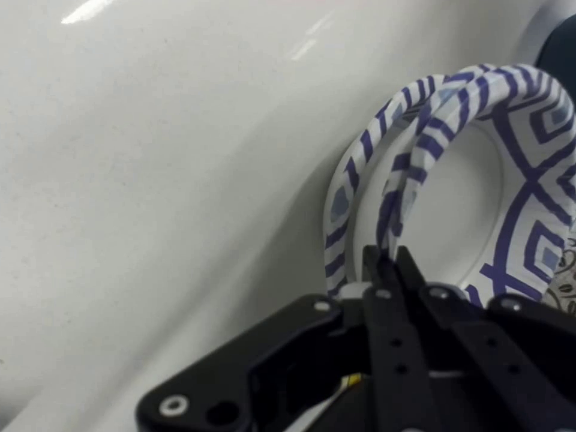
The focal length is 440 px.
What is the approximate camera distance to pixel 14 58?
132 mm

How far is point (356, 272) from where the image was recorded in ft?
0.632

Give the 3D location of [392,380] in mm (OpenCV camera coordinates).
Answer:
(20, 32, 84)

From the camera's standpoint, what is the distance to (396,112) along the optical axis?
0.637 ft

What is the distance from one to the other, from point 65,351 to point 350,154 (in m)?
0.135

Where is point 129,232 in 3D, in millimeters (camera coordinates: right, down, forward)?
(-59, 6, 169)

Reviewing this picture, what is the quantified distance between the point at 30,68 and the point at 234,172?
0.082 m

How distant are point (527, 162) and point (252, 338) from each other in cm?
17.8

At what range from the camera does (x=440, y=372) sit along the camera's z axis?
9.8cm

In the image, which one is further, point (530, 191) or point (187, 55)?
point (530, 191)

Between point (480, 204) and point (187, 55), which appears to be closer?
point (187, 55)

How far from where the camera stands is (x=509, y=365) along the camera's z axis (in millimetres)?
88

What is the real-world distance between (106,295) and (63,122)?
6.5cm

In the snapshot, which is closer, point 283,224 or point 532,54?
point 283,224

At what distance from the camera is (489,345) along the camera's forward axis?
94 millimetres

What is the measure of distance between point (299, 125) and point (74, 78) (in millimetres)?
99

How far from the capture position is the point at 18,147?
0.139 metres

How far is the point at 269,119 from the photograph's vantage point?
19.7cm

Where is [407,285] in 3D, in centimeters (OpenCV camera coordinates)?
(3.7, 2.2, 13.5)

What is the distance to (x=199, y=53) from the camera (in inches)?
6.62

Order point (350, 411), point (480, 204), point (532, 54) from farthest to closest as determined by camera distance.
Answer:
point (532, 54) → point (480, 204) → point (350, 411)

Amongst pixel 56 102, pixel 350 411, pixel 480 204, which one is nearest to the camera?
pixel 350 411

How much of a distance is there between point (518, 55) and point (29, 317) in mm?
362
